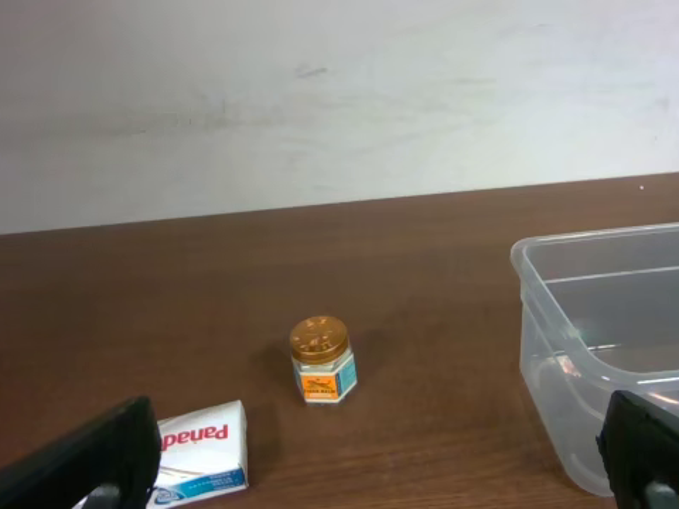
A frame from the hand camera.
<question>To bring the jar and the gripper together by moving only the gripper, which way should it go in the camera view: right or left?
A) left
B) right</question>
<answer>A</answer>
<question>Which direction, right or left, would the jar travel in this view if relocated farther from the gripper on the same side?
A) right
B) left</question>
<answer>B</answer>
